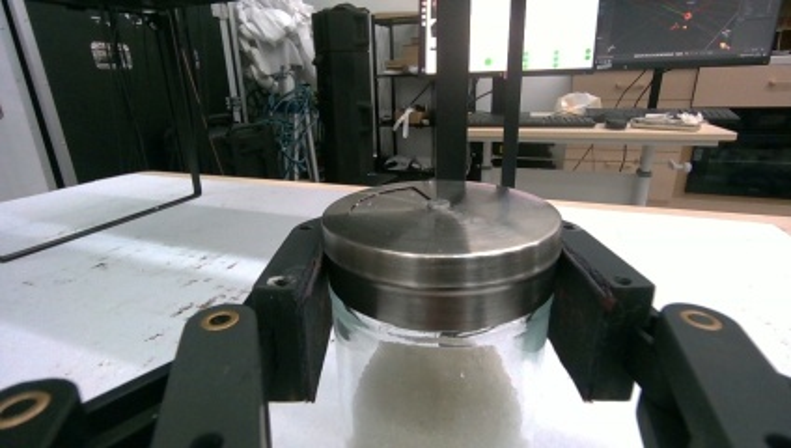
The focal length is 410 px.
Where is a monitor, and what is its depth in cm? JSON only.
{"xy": [558, 51], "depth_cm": 134.7}
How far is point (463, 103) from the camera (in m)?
0.147
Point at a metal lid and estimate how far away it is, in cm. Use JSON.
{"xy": [443, 247], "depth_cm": 7.3}
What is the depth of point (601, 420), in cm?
15.6
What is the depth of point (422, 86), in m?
3.188
